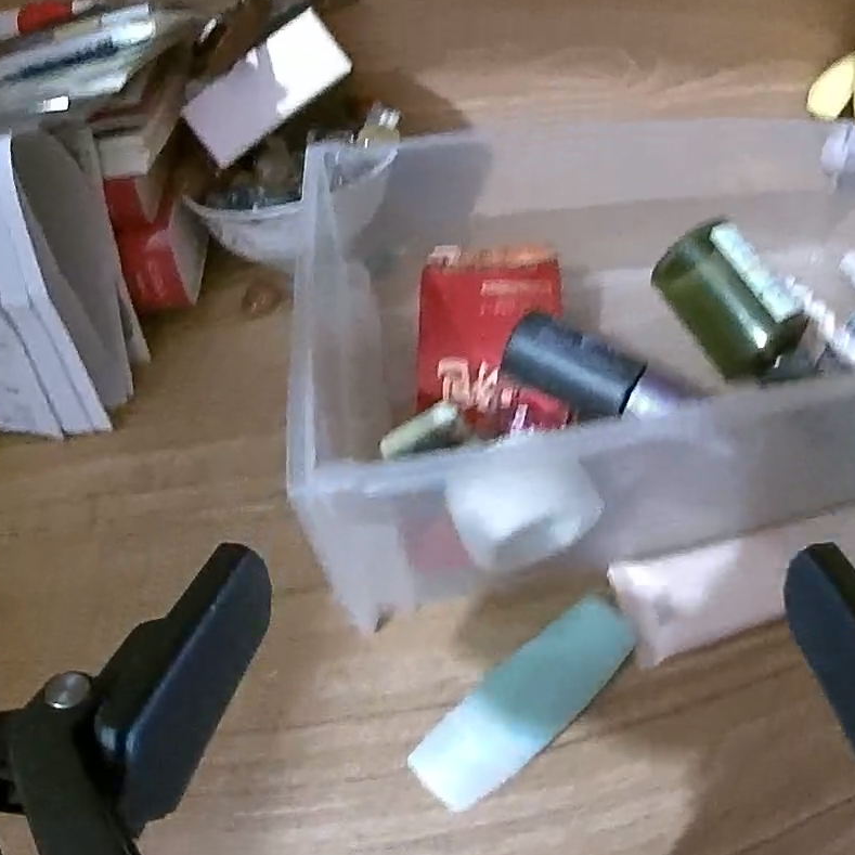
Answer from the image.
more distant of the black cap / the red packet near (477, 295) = The red packet.
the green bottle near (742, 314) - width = 0.037 meters.
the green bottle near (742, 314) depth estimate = 0.227 meters.
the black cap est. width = 0.022 meters.
